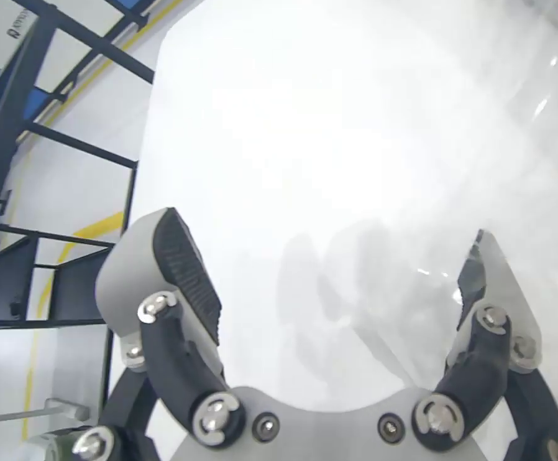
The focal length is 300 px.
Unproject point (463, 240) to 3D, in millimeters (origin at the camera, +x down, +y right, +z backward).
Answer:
(5, 92, -137)

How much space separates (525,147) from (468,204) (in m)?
0.039

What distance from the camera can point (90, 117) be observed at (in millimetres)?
2453

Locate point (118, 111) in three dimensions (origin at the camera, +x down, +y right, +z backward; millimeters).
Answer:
(-815, -1098, -2156)

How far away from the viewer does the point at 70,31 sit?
1.608 ft

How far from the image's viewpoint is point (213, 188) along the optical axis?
276mm

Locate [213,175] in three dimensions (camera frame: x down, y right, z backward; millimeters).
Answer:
(-51, -59, -280)

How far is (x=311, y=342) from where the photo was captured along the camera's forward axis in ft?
0.590

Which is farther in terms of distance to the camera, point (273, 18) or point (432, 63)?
point (273, 18)

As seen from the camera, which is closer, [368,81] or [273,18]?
[368,81]

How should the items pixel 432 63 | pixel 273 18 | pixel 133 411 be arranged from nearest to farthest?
pixel 133 411 < pixel 432 63 < pixel 273 18

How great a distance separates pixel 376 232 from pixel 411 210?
0.024 metres

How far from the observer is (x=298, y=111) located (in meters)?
0.230

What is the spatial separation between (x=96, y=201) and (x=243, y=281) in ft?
6.591

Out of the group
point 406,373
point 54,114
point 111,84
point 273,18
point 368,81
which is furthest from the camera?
point 54,114

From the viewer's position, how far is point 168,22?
2091 mm

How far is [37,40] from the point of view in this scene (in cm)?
44.8

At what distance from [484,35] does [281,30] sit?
182 mm

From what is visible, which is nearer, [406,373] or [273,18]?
[406,373]

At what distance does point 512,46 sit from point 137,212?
0.359m

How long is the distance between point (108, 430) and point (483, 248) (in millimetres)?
123

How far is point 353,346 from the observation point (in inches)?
6.40

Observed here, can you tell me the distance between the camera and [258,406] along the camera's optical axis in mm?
64
